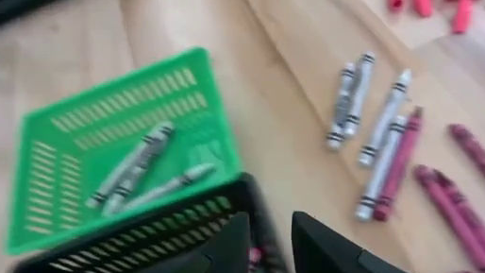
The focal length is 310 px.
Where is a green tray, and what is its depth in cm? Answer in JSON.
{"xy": [81, 133], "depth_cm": 25.5}
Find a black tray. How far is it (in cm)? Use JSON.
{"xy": [127, 254], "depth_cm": 19.8}
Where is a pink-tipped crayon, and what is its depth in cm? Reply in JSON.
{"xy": [383, 209], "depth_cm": 19.3}
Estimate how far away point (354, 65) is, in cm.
25.5
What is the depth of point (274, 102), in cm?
25.7
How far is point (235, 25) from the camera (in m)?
0.312
